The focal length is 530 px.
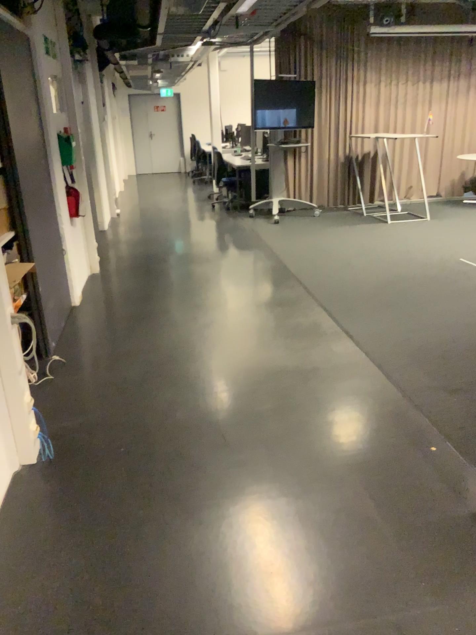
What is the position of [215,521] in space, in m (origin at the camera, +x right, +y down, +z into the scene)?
(-0.08, 0.81, 2.05)

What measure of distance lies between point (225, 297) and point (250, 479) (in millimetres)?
2384

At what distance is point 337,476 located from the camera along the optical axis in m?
2.28

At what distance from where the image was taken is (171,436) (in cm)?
260

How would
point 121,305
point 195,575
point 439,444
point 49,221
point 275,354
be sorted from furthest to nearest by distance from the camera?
point 121,305, point 49,221, point 275,354, point 439,444, point 195,575

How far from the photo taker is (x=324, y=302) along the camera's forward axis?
171 inches

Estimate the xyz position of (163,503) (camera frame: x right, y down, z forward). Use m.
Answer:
(-0.30, 0.78, 2.15)

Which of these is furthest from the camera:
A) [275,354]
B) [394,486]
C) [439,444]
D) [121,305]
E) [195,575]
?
[121,305]

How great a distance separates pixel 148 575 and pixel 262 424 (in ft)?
3.36

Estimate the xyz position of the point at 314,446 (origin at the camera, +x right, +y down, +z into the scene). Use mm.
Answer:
(366, 638, 2488)

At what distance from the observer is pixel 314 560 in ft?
6.07

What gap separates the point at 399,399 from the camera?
2855mm

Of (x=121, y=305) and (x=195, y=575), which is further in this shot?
(x=121, y=305)

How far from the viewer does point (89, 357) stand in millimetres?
3480

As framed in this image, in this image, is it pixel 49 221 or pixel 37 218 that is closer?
pixel 37 218

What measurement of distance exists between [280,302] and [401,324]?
998 mm

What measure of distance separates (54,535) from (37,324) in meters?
1.23

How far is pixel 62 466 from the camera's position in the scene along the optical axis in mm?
2404

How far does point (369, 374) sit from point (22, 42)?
115 inches

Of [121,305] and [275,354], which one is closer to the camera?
[275,354]

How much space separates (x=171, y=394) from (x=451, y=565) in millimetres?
1668

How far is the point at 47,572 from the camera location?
1843 millimetres

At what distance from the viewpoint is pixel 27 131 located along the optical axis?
10.8ft
